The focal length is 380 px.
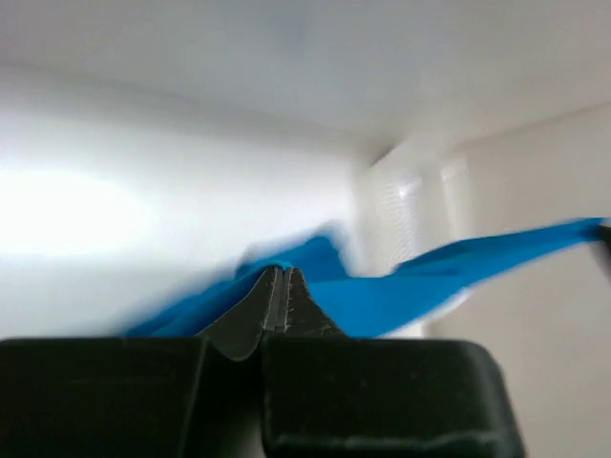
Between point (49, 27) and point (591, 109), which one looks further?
point (591, 109)

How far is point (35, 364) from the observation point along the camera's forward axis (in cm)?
3.3

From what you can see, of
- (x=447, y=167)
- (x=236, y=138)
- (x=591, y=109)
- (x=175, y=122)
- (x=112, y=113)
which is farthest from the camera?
(x=447, y=167)

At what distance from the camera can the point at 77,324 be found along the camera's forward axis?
36.6 cm

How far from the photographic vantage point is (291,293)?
11.2 cm

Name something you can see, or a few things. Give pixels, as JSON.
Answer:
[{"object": "blue cloth", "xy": [420, 286]}]

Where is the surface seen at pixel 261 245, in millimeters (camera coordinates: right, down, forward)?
(-54, 19, 544)

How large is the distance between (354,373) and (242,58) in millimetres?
423

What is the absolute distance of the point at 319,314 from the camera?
0.311ft

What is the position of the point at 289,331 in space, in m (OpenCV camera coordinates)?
(-0.002, 0.022, 0.083)

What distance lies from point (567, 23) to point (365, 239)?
44.0 centimetres

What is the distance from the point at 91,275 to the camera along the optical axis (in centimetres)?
38.0

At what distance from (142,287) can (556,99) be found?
72.5 centimetres

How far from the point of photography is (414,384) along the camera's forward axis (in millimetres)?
32

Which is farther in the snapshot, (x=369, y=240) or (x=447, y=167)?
(x=447, y=167)

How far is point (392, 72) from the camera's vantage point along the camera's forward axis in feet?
1.550

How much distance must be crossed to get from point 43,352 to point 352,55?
1.481ft

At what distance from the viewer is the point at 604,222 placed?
447mm
